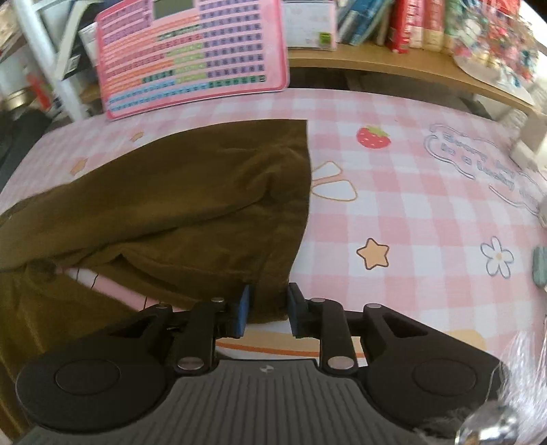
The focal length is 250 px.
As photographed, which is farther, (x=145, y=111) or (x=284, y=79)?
(x=145, y=111)

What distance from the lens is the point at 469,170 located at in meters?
0.206

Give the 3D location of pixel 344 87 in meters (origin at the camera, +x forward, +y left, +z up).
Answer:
(0.335, -0.121, 0.215)

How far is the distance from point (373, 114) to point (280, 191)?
0.570ft

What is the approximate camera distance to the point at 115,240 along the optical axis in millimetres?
194

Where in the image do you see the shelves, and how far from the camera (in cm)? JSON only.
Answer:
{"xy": [370, 58], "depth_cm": 28.8}

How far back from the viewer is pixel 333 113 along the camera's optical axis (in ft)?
0.904

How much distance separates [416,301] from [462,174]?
15.7cm

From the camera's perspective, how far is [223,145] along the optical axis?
0.221 metres

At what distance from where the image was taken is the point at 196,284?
6.04 inches

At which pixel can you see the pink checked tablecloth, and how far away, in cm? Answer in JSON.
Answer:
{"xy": [410, 191], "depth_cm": 20.2}

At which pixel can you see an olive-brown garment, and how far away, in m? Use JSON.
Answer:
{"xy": [178, 205], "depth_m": 0.202}

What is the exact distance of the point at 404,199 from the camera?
7.81 inches

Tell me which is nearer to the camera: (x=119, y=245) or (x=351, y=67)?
(x=119, y=245)

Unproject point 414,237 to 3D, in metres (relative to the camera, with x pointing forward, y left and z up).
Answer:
(0.179, -0.119, -0.007)

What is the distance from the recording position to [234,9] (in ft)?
0.826

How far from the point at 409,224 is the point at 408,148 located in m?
0.100

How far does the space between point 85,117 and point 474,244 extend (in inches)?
26.43

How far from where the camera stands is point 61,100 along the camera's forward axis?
36.7 centimetres

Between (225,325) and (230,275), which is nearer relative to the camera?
(225,325)
